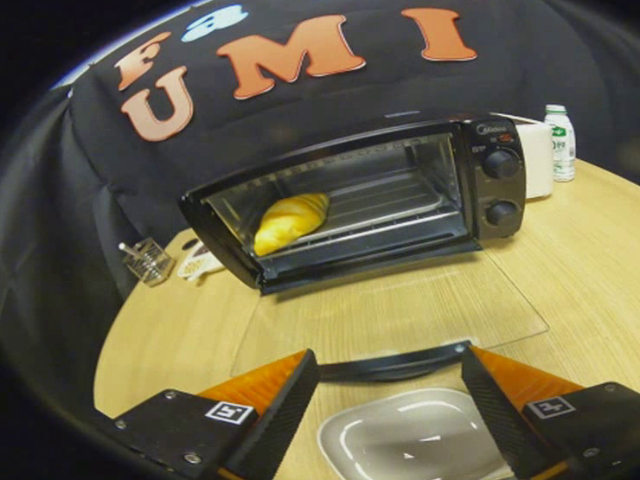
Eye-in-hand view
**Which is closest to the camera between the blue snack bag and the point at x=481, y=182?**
The camera can't see the blue snack bag from here.

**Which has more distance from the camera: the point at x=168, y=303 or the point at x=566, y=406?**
The point at x=168, y=303

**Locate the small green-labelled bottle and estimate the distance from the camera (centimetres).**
x=560, y=143, 32.2 centimetres

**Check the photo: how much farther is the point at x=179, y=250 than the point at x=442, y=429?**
59.1 centimetres

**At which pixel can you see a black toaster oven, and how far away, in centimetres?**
x=492, y=187, 22.4 centimetres

